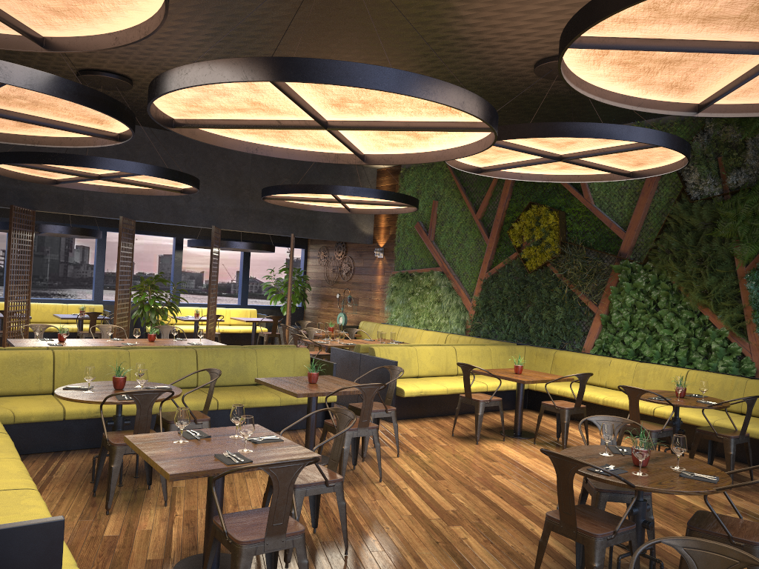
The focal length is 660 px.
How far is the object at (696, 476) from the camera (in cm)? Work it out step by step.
Edges: (679, 474), (718, 480)
True size ≈ 23.8 cm
Size in the image = √((718 - 679)² + (480 - 474)²) = 39 px
Depth = focal length × true size / size in the image = 660 × 23.8 / 39 = 402.8 cm
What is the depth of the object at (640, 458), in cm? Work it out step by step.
Edges: (639, 435), (639, 476)
True size ≈ 24.4 cm
Size in the image = 476 - 435 = 41 px
Depth = focal length × true size / size in the image = 660 × 24.4 / 41 = 392.8 cm
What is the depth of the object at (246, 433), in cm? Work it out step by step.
Edges: (246, 414), (246, 452)
True size ≈ 22.4 cm
Size in the image = 452 - 414 = 38 px
Depth = focal length × true size / size in the image = 660 × 22.4 / 38 = 389.1 cm
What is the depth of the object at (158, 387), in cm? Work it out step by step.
Edges: (142, 387), (172, 388)
True size ≈ 26.4 cm
Size in the image = √((172 - 142)² + (388 - 387)²) = 30 px
Depth = focal length × true size / size in the image = 660 × 26.4 / 30 = 580.8 cm
